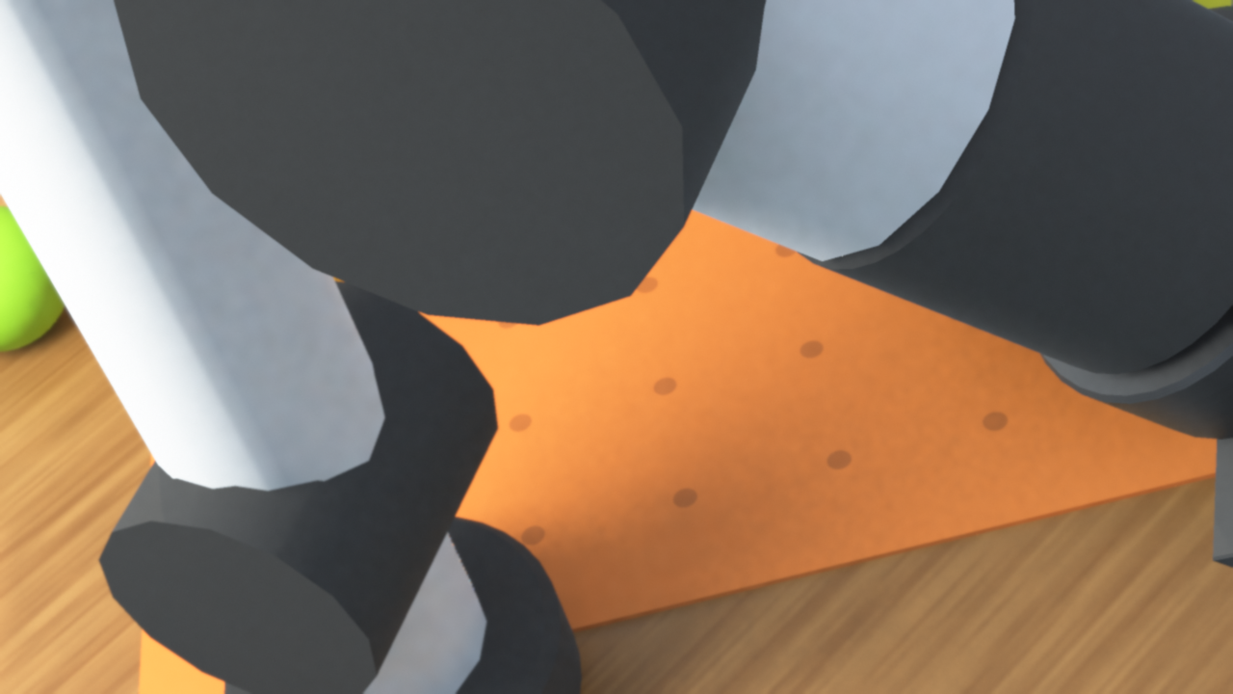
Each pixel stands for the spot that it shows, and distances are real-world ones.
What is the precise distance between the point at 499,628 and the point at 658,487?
0.097m

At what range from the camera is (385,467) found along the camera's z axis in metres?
0.620

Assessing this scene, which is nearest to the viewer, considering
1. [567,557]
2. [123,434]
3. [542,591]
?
[542,591]

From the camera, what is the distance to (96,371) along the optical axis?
0.885 metres

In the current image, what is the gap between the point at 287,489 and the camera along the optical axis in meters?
0.603

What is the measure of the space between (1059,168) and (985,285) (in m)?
0.025

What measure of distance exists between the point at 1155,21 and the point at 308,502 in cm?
31.0

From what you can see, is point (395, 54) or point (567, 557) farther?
point (567, 557)

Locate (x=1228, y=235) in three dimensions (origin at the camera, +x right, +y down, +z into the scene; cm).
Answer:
(10.0, -1.8, 36.5)

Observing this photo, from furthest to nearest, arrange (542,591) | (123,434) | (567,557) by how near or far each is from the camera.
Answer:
1. (123,434)
2. (567,557)
3. (542,591)

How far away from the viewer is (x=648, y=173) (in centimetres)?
29.8

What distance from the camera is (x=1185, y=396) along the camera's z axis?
1.262 ft

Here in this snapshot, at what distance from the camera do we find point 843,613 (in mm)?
717

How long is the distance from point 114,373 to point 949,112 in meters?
0.305

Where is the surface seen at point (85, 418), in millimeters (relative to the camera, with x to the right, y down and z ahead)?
(-206, 28, 868)

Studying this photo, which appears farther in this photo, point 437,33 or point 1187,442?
point 1187,442

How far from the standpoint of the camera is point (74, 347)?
0.899 metres

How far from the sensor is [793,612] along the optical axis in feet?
2.369

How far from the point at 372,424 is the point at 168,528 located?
0.205ft

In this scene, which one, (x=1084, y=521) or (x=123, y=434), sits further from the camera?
(x=123, y=434)

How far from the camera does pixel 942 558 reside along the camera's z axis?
0.723m

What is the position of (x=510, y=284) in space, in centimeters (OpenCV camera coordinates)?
(-1.6, -0.9, 32.6)

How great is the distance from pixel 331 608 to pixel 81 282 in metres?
0.114
